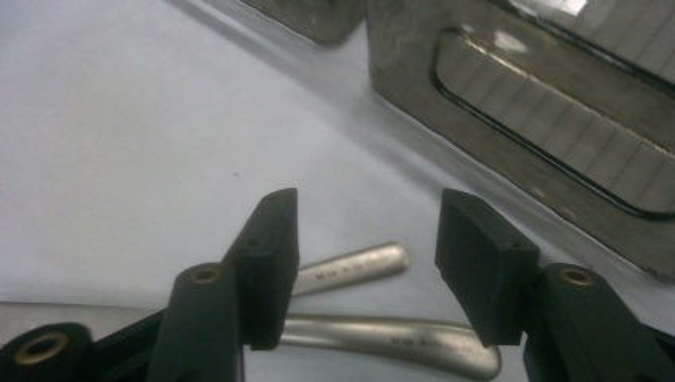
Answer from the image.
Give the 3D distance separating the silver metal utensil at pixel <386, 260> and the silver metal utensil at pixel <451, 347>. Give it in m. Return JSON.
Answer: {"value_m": 0.040}
